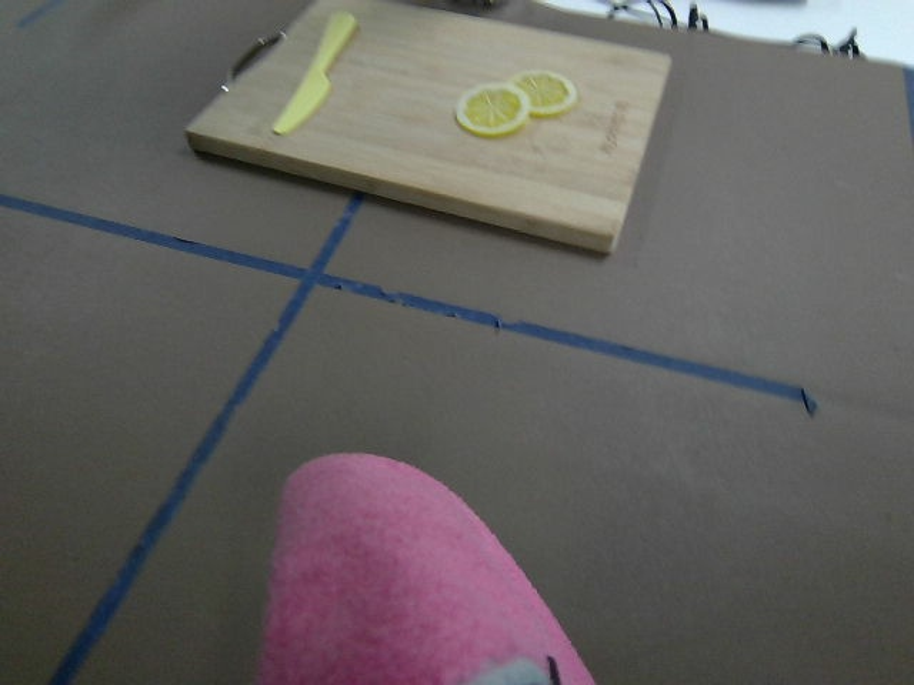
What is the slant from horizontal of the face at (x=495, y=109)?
~5 degrees.
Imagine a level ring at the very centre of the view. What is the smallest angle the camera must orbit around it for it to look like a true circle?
~36 degrees.
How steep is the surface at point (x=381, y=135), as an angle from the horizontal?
~0 degrees.
